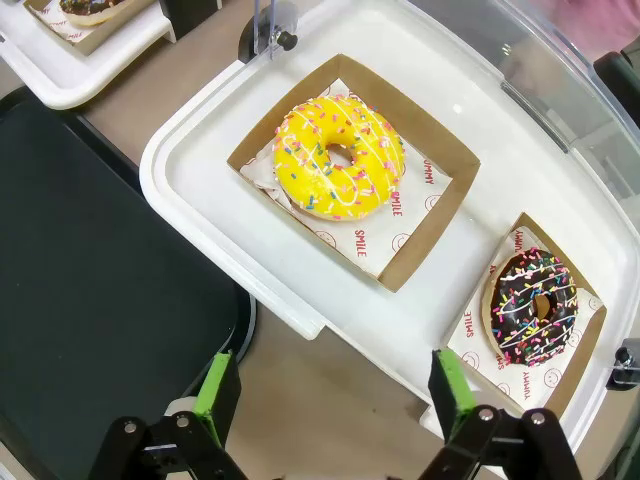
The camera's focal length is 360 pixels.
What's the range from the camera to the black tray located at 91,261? around 0.240 m
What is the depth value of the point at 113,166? around 0.253 m
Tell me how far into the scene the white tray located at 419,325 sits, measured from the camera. around 0.231 m
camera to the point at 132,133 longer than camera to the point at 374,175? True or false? true
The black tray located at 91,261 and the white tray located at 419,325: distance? around 0.241 m
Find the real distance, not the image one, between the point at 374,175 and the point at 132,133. around 0.193 m
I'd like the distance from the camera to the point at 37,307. around 0.236 m
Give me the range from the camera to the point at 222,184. around 0.241 m
